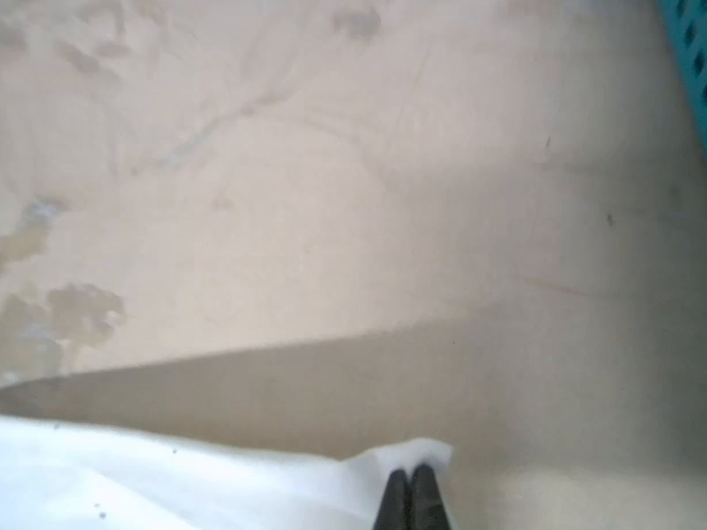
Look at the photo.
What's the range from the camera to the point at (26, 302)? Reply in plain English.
I'd estimate 18.7 cm.
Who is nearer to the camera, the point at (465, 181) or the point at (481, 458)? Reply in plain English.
I'd say the point at (481, 458).
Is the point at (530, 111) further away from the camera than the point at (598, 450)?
Yes.
